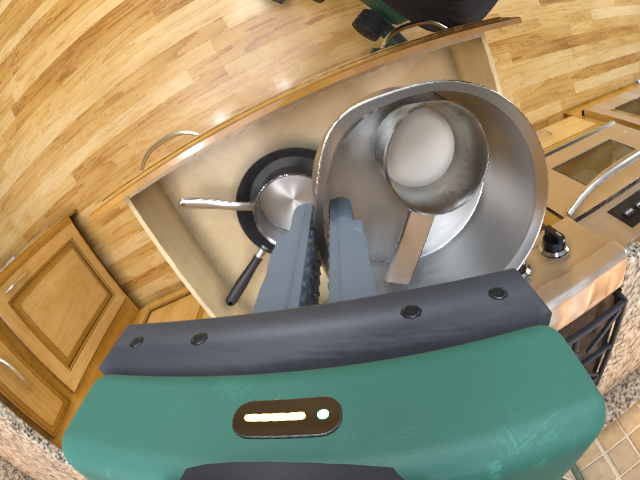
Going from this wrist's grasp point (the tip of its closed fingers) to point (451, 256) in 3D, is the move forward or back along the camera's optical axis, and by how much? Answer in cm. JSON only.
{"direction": "forward", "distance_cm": 4.1}

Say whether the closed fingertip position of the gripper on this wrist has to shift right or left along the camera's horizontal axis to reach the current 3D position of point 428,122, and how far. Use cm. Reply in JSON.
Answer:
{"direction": "right", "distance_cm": 6.7}

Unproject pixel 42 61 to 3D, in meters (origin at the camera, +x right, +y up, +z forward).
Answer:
(-1.154, 0.742, 0.845)

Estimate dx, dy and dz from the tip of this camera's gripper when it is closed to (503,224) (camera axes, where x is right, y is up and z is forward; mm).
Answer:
(121, -1, 9)

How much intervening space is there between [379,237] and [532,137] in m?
0.126

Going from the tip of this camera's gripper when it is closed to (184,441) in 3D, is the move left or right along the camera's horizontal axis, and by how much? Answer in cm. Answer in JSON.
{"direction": "left", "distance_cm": 2.7}

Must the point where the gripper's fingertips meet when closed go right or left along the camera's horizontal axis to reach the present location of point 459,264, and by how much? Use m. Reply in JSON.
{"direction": "right", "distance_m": 0.096}

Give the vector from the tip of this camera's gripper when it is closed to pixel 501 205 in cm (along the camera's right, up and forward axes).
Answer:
(12.2, 1.2, 1.3)

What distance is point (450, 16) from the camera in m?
0.547

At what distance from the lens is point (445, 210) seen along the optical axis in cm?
18.4

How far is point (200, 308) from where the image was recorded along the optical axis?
1.082m

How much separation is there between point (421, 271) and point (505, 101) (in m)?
0.134

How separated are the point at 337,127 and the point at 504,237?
13.7 cm

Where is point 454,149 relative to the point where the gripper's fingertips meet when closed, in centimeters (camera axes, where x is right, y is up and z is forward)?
(8.8, 5.0, 1.6)

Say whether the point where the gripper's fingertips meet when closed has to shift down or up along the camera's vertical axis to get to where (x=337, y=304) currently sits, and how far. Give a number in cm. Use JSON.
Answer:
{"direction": "down", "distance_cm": 2.7}

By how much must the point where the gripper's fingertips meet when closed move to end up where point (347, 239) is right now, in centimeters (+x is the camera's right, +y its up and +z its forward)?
(0.8, -1.1, -5.7)

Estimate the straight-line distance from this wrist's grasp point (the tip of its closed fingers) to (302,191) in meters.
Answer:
0.599

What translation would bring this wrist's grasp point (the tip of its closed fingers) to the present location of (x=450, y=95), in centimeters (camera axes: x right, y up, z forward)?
(7.5, 7.5, -1.6)

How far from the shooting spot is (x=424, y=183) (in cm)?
21.2

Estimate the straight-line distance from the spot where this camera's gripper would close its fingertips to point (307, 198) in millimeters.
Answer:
605
